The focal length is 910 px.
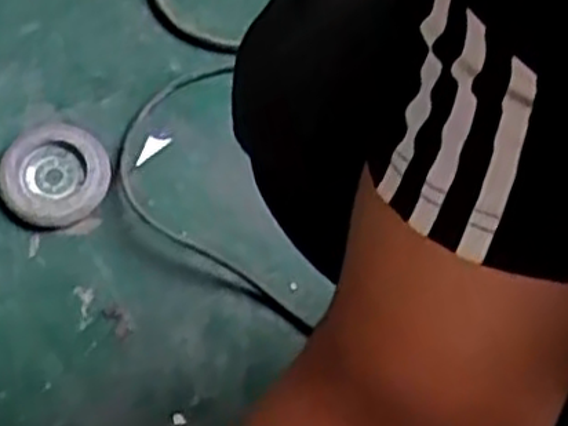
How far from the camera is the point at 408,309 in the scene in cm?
33.6

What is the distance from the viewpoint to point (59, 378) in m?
0.732

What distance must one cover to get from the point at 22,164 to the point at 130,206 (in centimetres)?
10.1

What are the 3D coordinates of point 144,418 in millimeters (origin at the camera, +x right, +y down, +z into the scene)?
(-111, 163, 727)

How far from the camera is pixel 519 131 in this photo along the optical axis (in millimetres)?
305

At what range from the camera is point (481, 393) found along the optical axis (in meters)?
0.350

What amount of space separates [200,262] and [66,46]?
0.851ft

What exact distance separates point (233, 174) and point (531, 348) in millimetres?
474

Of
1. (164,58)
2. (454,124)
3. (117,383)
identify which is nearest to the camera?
(454,124)

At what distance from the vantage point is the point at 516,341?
34.0 centimetres

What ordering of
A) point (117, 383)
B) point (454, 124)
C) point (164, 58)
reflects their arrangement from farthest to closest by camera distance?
point (164, 58)
point (117, 383)
point (454, 124)

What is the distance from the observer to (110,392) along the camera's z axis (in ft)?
2.402

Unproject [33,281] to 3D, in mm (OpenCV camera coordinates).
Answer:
(-210, 58, 759)

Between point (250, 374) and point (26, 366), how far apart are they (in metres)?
0.181

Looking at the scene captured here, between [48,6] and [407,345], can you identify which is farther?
[48,6]

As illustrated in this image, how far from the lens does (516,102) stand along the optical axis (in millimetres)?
301

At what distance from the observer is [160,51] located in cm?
84.8

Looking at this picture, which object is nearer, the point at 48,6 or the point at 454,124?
the point at 454,124

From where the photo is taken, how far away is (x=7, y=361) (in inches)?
28.81

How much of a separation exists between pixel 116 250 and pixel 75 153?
3.81 inches

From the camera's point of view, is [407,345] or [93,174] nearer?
[407,345]

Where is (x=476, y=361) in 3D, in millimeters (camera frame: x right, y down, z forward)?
(70, 54, 343)

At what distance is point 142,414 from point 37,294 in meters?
0.133
